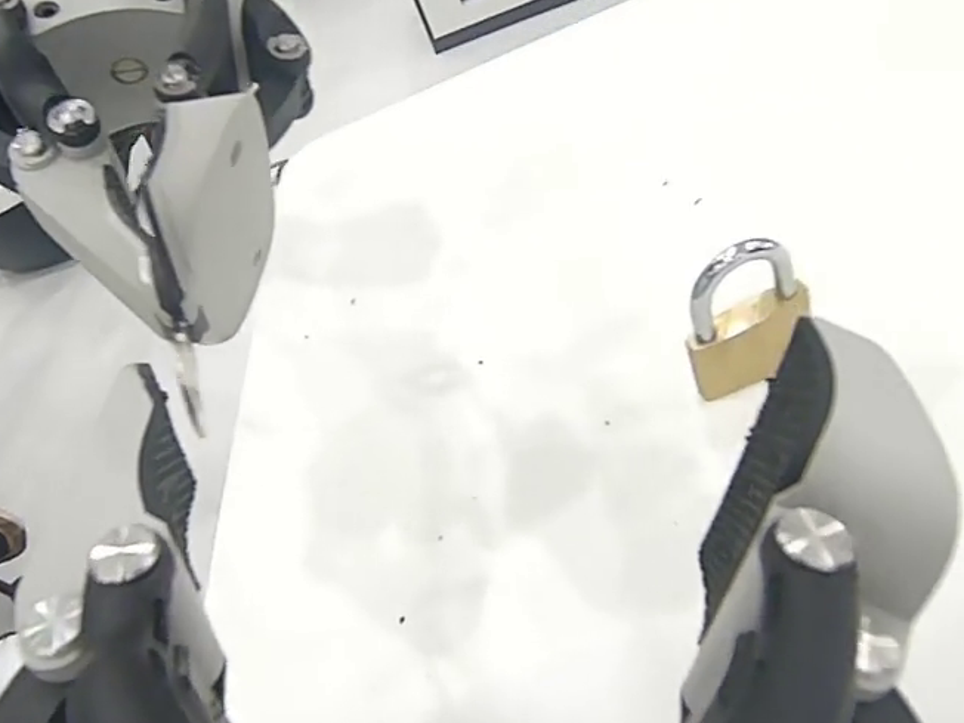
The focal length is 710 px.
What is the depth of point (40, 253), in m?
2.123
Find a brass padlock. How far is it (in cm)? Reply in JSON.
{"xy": [738, 348], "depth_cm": 25.0}
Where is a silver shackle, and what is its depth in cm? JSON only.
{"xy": [757, 250], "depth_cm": 23.0}
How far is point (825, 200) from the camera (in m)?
0.305
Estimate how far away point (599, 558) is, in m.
0.244
